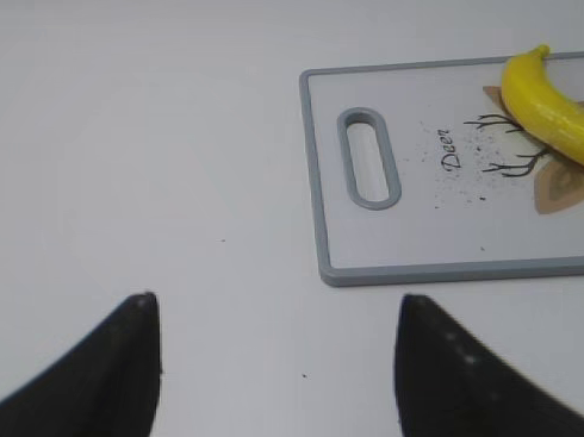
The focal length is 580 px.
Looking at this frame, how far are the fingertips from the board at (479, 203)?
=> 355 mm.
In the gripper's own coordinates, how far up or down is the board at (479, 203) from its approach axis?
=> Down 95 mm.
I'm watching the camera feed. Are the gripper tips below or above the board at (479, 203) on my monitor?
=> Below.
